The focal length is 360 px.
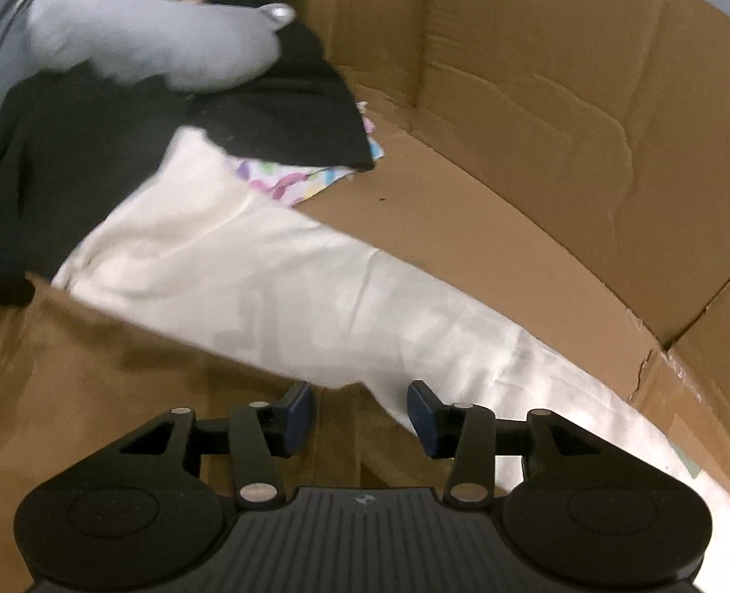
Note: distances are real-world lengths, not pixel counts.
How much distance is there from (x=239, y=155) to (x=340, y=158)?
8.2 centimetres

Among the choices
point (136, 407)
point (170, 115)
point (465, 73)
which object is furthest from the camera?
point (465, 73)

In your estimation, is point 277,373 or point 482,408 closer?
point 482,408

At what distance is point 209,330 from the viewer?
0.540 ft

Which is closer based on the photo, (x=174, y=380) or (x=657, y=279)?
(x=174, y=380)

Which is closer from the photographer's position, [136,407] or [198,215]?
[136,407]

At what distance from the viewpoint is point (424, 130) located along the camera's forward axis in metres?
0.309

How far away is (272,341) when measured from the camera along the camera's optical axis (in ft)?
0.547

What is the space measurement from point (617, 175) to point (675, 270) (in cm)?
7.4

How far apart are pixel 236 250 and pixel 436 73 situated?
0.220 meters

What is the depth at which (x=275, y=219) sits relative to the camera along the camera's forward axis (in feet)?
0.689

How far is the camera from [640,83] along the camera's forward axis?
0.132 metres

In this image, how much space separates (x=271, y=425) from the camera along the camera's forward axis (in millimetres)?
91

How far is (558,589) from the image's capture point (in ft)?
0.099

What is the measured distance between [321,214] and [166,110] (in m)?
0.130

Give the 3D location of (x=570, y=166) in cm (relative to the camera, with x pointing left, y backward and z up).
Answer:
(-14.2, -20.9, 9.2)

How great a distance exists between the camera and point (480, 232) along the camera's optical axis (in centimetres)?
25.1

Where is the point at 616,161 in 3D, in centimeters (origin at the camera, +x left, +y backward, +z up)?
(-16.0, -17.6, 8.8)

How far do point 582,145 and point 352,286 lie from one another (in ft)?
0.587

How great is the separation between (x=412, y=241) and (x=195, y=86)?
19.0 cm

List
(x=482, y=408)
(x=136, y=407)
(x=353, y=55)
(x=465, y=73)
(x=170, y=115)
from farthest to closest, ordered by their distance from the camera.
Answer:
(x=353, y=55), (x=465, y=73), (x=170, y=115), (x=136, y=407), (x=482, y=408)

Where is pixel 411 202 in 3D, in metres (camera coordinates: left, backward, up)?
(-0.035, -0.267, 0.072)

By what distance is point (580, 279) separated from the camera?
0.228m
